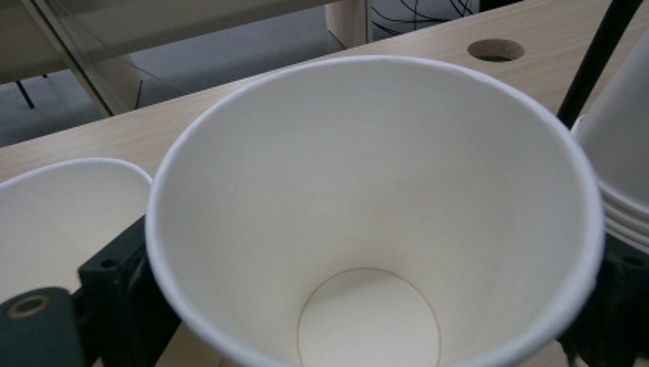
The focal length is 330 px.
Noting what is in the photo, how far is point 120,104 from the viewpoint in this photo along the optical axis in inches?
59.15

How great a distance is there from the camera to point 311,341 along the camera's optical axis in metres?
0.133

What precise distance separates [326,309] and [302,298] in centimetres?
1.2

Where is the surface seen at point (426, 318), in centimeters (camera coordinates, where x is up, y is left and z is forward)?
(-5.3, -4.0, 12.9)

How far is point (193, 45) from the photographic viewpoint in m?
2.116

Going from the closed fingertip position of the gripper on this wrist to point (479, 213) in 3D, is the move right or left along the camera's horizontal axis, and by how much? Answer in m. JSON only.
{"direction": "right", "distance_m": 0.033}

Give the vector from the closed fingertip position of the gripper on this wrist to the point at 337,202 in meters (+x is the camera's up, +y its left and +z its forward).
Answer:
(-0.001, 0.005, 0.010)

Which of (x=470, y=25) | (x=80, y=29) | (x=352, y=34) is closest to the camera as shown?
(x=470, y=25)

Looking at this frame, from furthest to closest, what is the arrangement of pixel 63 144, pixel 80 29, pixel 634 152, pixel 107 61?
pixel 107 61, pixel 80 29, pixel 63 144, pixel 634 152

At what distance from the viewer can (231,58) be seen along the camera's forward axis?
1906 mm

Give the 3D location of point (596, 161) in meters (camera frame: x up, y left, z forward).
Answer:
(0.008, -0.102, 0.122)

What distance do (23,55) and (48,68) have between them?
7.5 cm

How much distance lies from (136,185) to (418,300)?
0.378 feet

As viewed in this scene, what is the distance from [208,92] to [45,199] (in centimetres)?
23.3

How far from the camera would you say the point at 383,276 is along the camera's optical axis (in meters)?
0.152

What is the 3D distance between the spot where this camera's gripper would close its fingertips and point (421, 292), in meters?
0.055

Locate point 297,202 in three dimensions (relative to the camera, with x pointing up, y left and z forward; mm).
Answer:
(-7, 9, 114)

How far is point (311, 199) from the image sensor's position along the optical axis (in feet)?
0.383

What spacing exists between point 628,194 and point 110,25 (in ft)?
5.120

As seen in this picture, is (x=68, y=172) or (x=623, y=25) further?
(x=68, y=172)

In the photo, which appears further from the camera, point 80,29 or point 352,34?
point 352,34

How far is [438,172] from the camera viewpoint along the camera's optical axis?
0.324ft

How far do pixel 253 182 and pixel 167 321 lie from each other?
0.042m

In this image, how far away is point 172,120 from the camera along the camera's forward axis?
299 mm

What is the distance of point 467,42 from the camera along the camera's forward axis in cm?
33.1

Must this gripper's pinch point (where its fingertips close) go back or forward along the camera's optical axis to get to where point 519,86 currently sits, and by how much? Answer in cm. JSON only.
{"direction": "forward", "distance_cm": 15.5}

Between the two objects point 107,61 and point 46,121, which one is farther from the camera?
point 46,121
